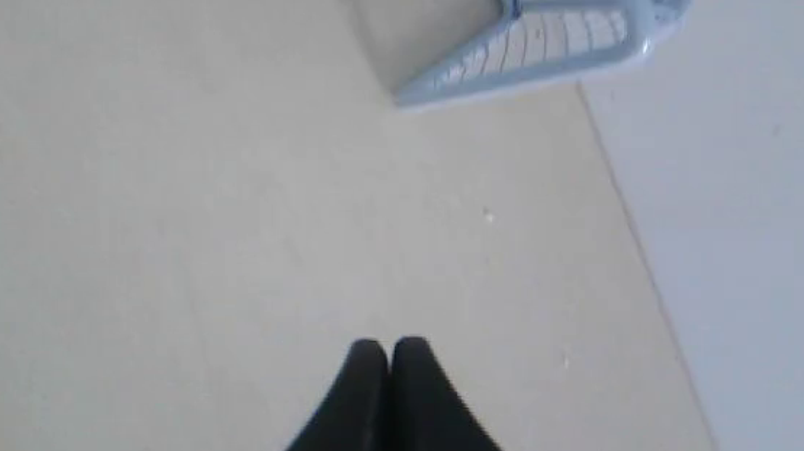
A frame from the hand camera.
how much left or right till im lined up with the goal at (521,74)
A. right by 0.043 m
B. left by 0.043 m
A.
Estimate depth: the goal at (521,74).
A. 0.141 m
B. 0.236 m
B.
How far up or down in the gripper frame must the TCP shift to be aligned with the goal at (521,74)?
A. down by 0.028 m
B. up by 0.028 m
B.
